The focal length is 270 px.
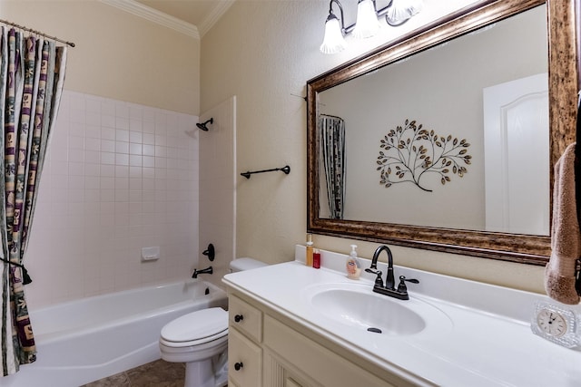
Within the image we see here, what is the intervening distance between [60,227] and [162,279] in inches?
34.6

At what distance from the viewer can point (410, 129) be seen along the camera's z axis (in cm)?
108

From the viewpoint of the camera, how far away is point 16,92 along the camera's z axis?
148 centimetres

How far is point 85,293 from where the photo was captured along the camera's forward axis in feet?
6.82

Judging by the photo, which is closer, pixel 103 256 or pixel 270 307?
pixel 270 307

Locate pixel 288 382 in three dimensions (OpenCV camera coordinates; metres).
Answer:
(-0.01, 0.61, 0.86)

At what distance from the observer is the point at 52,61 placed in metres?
1.57

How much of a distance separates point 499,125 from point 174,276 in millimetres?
2589

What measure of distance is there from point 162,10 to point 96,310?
257cm

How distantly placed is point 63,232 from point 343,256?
206 cm

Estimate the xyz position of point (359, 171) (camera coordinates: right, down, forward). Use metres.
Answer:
(0.32, -0.10, 1.27)

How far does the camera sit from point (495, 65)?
872 millimetres

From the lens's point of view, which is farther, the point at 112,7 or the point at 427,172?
the point at 112,7

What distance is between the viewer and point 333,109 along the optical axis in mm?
1381

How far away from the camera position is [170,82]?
253cm

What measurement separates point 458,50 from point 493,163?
422mm

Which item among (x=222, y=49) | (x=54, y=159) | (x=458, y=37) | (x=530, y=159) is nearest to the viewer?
(x=530, y=159)

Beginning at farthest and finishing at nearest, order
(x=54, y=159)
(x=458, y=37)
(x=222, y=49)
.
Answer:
(x=222, y=49), (x=54, y=159), (x=458, y=37)

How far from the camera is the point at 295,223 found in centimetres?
158

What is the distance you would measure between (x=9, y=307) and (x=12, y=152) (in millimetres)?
810

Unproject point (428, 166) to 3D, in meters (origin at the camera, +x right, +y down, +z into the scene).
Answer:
(0.52, -0.10, 1.03)

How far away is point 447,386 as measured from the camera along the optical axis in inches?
19.9
